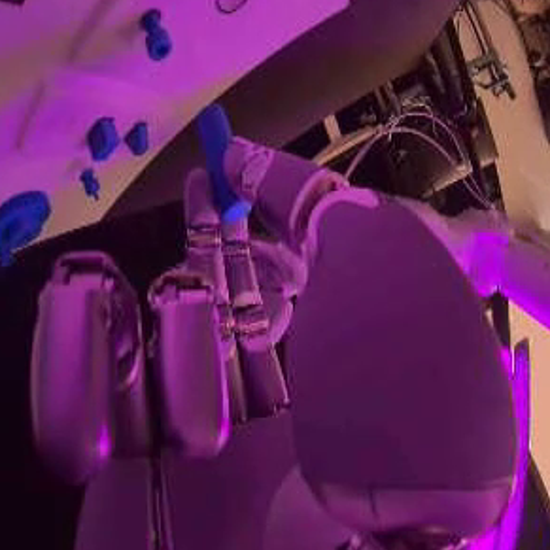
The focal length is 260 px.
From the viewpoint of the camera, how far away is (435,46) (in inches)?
14.74

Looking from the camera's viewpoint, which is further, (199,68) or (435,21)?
(435,21)

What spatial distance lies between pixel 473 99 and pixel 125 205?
0.724 metres

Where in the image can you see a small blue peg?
[216, 140]

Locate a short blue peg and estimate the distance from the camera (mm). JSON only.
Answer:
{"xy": [154, 34], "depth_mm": 102}

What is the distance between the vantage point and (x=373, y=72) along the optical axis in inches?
16.11

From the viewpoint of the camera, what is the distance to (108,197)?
287 millimetres

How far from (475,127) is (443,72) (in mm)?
126

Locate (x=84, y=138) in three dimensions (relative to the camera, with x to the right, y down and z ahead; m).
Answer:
(-0.147, -0.081, 0.153)

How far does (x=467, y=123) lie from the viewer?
428mm

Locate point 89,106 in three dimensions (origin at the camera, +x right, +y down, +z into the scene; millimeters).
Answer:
(-126, -89, 131)

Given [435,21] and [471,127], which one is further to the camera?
[471,127]

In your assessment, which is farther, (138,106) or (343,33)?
(343,33)

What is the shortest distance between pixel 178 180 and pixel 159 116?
0.221 metres

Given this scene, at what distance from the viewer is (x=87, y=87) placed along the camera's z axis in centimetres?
11.6

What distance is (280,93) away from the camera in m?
0.317

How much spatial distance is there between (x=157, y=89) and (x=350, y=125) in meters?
1.479

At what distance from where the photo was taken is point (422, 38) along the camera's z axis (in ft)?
1.069

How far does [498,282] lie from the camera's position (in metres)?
0.329
